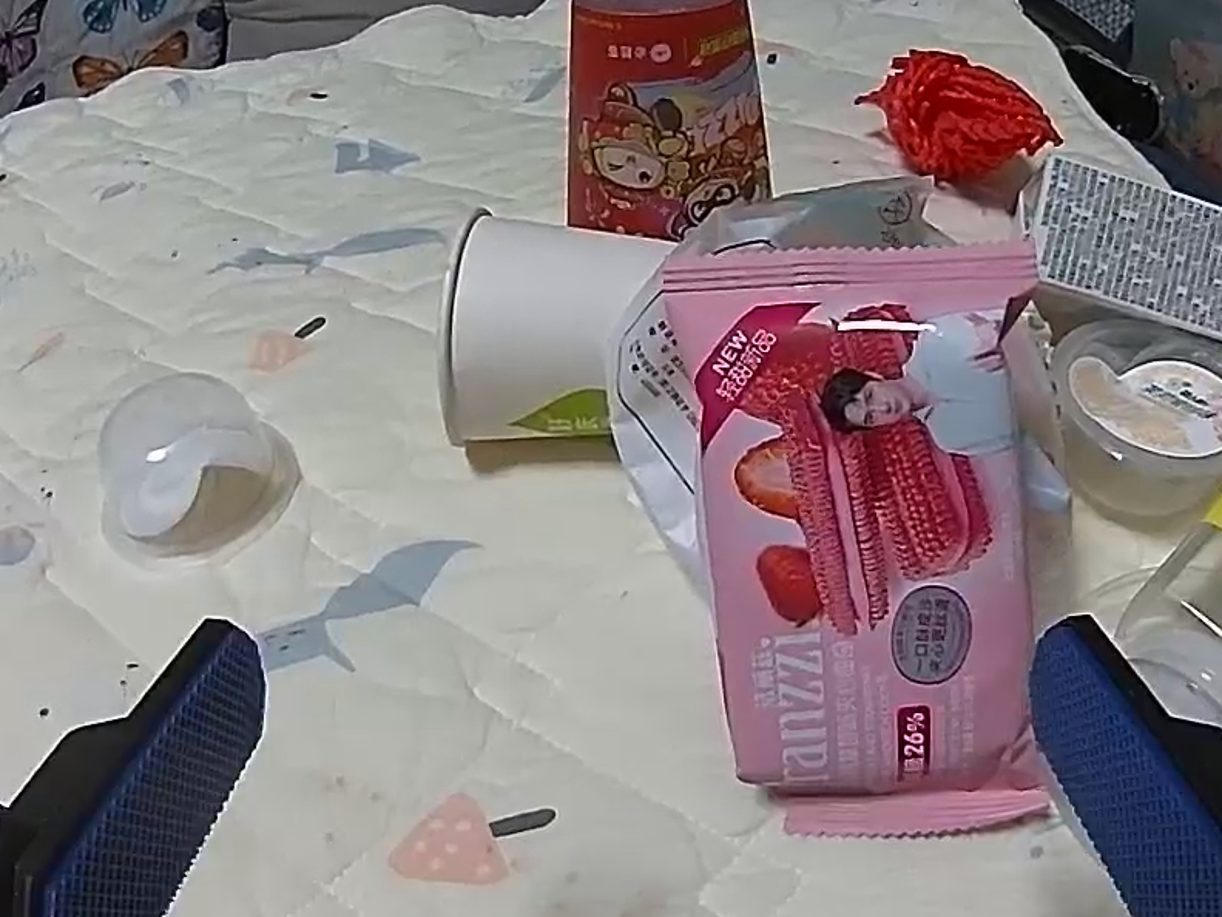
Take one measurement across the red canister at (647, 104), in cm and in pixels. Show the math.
Real size ≈ 6.1 cm
Endpoints: (567, 104), (761, 104)
Size in pixels = 761 - 567 = 194 px
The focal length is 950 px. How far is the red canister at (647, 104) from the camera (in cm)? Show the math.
Depth = focal length * real size / size in pixels = 950 * 6.1 / 194 = 29.9 cm
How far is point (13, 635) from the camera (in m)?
0.237
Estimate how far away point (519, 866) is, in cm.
18.6
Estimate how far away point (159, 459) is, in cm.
25.6
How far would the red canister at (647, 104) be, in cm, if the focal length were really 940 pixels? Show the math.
Depth = focal length * real size / size in pixels = 940 * 6.1 / 194 = 29.6 cm
